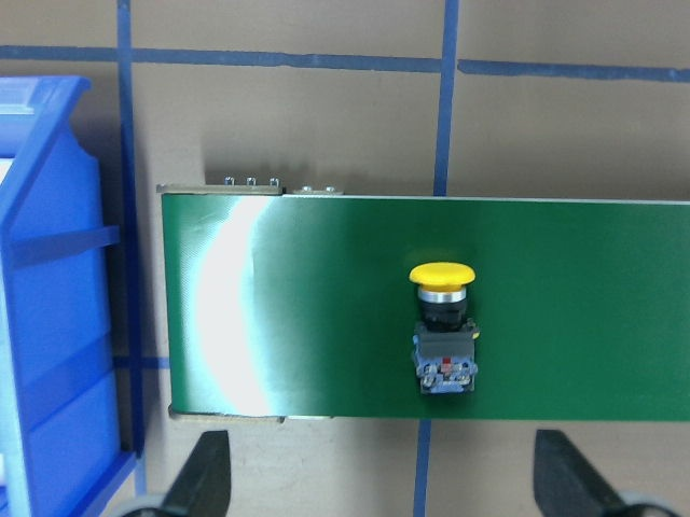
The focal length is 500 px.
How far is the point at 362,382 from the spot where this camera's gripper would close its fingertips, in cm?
17.9

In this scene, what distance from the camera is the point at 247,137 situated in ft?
1.243

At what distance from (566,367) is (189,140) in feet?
1.037

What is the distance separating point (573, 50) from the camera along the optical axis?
14.50 inches

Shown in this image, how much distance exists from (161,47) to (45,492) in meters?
0.311

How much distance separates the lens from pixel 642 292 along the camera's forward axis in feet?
1.075

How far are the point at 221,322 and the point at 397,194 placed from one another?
162 mm

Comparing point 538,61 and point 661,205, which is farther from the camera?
point 538,61

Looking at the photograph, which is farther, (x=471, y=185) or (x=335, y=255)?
(x=471, y=185)

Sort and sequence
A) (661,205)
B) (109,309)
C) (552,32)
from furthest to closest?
(109,309) > (552,32) > (661,205)

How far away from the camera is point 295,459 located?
16.71 inches

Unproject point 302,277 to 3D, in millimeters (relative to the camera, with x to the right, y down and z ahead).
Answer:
(-30, 11, 327)

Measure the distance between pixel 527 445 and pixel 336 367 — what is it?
0.649ft

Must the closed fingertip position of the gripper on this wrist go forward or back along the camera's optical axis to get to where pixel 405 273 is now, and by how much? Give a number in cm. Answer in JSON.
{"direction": "forward", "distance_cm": 16.6}

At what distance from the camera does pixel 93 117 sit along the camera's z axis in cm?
37.7

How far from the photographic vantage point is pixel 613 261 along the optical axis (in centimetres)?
32.5

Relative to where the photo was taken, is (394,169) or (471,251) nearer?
(471,251)

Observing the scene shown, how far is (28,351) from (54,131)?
13.1cm

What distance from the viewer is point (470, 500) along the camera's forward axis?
429mm

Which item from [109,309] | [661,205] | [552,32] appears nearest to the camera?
[661,205]

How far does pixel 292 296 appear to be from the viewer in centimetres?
32.9

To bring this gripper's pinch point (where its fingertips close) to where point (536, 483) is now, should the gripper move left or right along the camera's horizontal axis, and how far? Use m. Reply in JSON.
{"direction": "right", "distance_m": 0.042}

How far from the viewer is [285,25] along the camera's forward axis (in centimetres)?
36.7

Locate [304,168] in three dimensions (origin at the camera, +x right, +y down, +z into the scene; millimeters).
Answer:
(-33, -71, 383)

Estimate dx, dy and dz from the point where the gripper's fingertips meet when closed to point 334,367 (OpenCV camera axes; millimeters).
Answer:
(-21, 15, 177)

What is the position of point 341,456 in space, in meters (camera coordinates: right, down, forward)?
(-0.006, 0.166, 0.424)

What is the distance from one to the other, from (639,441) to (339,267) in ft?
1.005
